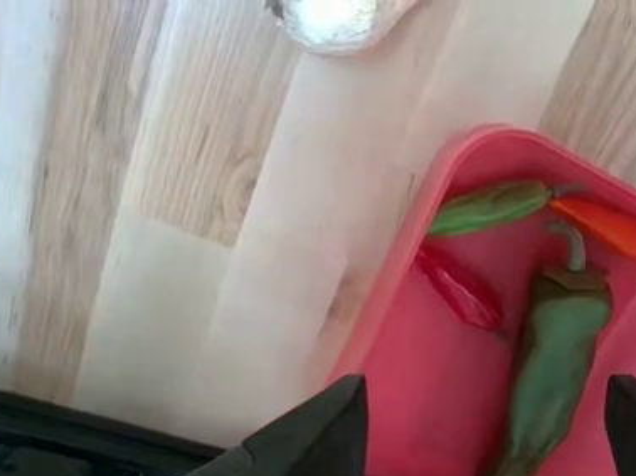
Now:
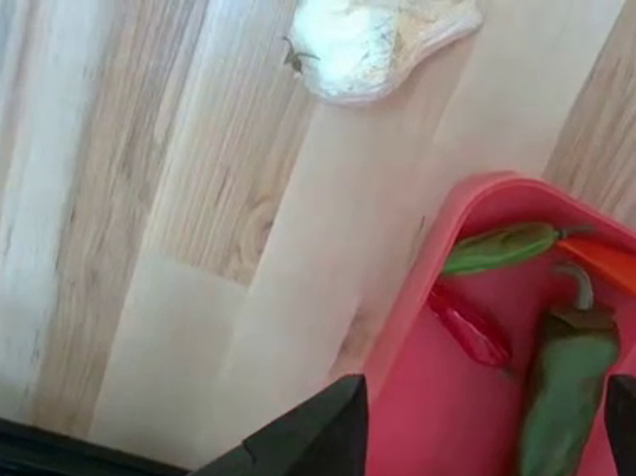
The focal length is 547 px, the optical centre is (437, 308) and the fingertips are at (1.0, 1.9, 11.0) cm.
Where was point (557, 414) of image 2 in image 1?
[549, 377]
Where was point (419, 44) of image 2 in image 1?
out of view
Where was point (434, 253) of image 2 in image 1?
[422, 212]
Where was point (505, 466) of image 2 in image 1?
[497, 430]
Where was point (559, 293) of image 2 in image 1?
[551, 253]
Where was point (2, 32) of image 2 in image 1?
out of view
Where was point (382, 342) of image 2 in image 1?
[371, 304]
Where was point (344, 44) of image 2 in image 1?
out of view
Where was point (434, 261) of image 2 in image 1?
[422, 220]
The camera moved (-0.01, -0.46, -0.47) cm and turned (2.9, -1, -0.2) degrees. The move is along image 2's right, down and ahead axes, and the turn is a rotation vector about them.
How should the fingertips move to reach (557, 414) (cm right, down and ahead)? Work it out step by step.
Same point in image 1: (549, 377)
Lens distortion: small
With the camera's turn undone = (549, 377) rotated by (-2.9, 1, 0.2) degrees = (560, 406)
Disparity in y = 406 − 414 = -8 px, too small to triangulate
Estimated depth ≈ 22.0 cm
Right of the camera = (x − centre x) × depth / focal length = (557 − 437) × 22.0 / 547 = 4.8 cm
Down from the camera = (y − centre y) × depth / focal length = (414 − 308) × 22.0 / 547 = 4.3 cm
Offset = (right, down, depth) − fingertips = (4.8, 4.3, 22.0) − (1.0, 1.9, 11.0) = (3.8, 2.4, 11.0) cm
If I closed now, would that point be between the fingertips? no
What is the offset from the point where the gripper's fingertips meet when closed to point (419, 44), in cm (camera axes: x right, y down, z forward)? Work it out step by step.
Same point in image 1: out of view, so can't triangulate
Estimated depth ≈ 17.4 cm
Right of the camera = (x − centre x) × depth / focal length = (419 − 437) × 17.4 / 547 = -0.6 cm
Down from the camera = (y − centre y) × depth / focal length = (44 − 308) × 17.4 / 547 = -8.4 cm
Offset = (right, down, depth) − fingertips = (-0.6, -8.4, 17.4) − (1.0, 1.9, 11.0) = (-1.6, -10.3, 6.4) cm
If I closed now, would that point be between the fingertips? no
